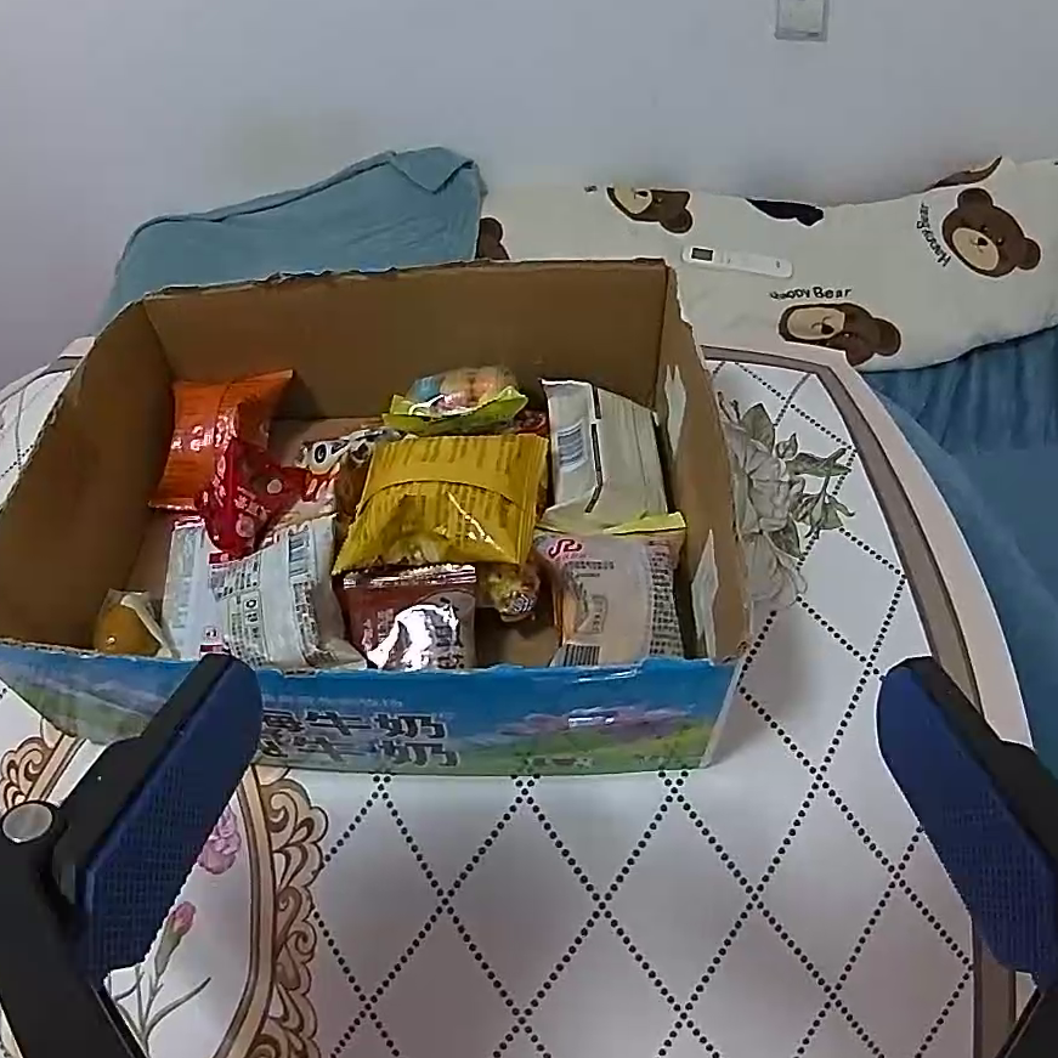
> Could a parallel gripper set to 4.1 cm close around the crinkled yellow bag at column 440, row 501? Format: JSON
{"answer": false}
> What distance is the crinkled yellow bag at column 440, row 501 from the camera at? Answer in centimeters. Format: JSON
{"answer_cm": 35.8}
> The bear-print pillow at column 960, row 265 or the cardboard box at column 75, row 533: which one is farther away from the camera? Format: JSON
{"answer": "bear-print pillow"}
